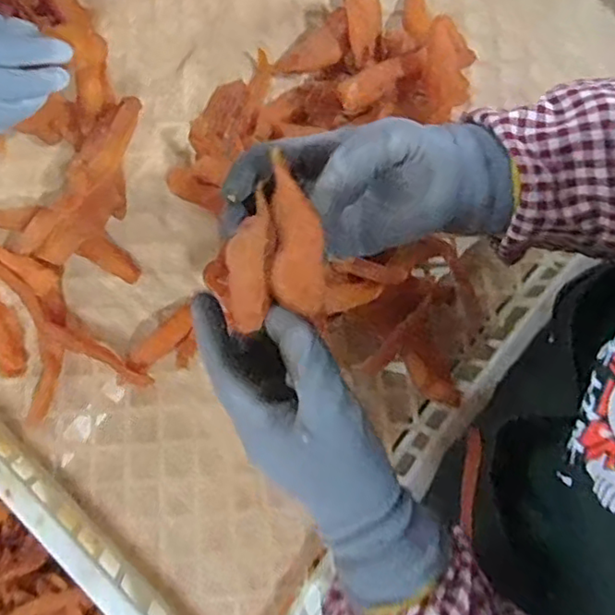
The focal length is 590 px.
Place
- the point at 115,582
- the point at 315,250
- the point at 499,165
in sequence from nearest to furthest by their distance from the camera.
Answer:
the point at 315,250, the point at 499,165, the point at 115,582

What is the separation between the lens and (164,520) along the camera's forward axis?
479mm

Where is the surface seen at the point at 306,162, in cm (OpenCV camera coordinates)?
(-0.2, -9.2, 35.8)

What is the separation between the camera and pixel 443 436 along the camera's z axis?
501mm

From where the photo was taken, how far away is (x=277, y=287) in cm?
33.7

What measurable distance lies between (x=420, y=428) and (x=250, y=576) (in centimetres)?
16.9

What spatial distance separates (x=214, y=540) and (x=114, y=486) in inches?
3.33

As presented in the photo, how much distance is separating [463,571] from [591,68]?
1.420ft

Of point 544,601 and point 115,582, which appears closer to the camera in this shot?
point 544,601

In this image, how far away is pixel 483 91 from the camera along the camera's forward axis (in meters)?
0.539

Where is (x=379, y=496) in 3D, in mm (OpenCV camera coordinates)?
(32, 88, 336)

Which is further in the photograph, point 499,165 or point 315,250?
point 499,165

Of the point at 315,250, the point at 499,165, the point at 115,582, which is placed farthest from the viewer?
the point at 115,582

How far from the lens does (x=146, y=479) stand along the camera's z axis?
0.482 m

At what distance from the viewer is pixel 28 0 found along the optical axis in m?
0.454

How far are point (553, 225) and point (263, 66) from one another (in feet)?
0.943

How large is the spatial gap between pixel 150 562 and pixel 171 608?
0.031m

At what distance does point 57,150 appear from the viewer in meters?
0.487

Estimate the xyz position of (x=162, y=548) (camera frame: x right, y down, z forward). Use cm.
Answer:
(-11.1, 16.7, 47.5)

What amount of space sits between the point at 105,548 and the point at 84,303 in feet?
0.584

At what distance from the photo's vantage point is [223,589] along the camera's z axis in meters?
0.477

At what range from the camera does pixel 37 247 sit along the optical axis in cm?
46.2
